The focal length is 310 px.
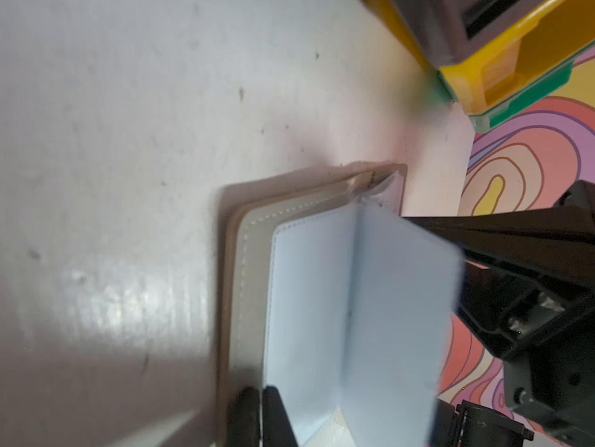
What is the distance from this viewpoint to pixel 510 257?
0.145m

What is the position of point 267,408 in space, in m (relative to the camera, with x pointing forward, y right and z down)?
(0.081, -0.008, 0.046)

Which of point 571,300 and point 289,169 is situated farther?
point 571,300

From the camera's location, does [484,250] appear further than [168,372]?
Yes

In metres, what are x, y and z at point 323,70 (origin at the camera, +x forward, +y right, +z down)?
(0.093, 0.007, -0.041)

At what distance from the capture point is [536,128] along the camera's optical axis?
0.612m

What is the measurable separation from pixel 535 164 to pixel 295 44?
0.690 meters

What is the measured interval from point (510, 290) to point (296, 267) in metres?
0.124

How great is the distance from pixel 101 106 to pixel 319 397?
130mm

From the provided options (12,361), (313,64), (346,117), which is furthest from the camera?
(346,117)

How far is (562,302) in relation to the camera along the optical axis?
0.462 feet

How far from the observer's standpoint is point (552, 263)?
0.139 m

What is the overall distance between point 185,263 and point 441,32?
8.3 cm

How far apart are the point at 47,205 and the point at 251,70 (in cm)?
4.7

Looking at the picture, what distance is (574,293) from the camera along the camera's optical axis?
0.456 ft

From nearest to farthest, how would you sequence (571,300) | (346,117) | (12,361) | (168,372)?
(12,361) → (168,372) → (346,117) → (571,300)

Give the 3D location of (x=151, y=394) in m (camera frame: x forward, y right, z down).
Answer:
(0.064, -0.032, 0.035)

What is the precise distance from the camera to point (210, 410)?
0.083 m

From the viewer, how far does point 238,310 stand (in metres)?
0.078

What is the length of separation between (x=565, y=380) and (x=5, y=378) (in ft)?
0.621

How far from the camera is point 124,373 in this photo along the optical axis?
57 millimetres

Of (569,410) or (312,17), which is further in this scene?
(569,410)

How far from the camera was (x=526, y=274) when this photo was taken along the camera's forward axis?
0.478ft
